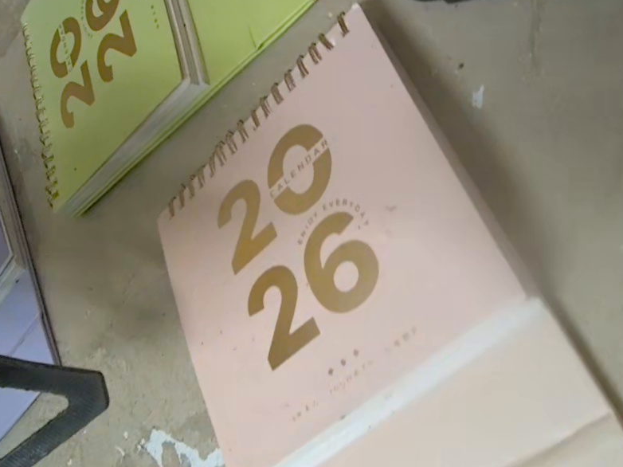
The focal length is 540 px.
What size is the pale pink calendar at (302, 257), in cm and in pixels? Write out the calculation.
Real size ~ 14.8 cm
Opposite edges: (228, 135), (396, 409)
Apparent size = sqrt((396 - 228)**2 + (409 - 135)**2) = 321 px
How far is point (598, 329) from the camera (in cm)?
18.0
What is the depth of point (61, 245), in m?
0.353
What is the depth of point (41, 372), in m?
0.236
